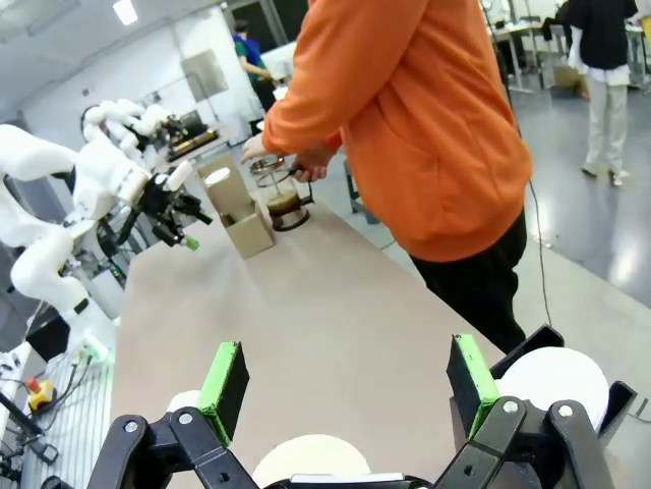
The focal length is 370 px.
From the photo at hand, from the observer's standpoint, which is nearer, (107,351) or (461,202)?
(461,202)

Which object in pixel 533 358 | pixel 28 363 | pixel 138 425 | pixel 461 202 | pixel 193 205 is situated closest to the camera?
pixel 138 425

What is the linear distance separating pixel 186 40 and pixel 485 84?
20.006 feet

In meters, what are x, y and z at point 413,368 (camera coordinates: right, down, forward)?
(0.114, 0.149, 0.455)

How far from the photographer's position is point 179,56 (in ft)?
16.751

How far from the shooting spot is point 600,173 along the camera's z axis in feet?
6.849

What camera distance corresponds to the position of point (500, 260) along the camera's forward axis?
1.969 feet

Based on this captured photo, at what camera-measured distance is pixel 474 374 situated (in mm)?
109

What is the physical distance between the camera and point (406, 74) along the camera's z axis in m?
0.479

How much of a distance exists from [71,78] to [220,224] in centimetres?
576.2

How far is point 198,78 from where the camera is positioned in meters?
5.354

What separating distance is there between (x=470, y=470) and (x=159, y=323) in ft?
2.604

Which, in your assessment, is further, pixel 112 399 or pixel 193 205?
pixel 193 205

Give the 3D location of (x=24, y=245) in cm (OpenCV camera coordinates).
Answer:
(-82.9, -2.0, 78.3)

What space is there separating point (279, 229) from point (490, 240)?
1.665ft

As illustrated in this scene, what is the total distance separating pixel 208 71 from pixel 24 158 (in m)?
5.593

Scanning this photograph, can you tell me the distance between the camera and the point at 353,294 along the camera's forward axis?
0.614 meters

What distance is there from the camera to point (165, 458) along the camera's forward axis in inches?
3.45

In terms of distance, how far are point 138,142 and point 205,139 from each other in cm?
68.6

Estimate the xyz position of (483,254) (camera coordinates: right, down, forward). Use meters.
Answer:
(0.268, 0.003, 0.591)

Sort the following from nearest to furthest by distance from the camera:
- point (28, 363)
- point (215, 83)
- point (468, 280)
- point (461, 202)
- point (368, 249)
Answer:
point (461, 202), point (468, 280), point (368, 249), point (28, 363), point (215, 83)

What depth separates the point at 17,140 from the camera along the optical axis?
0.625 m

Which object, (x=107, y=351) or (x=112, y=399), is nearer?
(x=112, y=399)
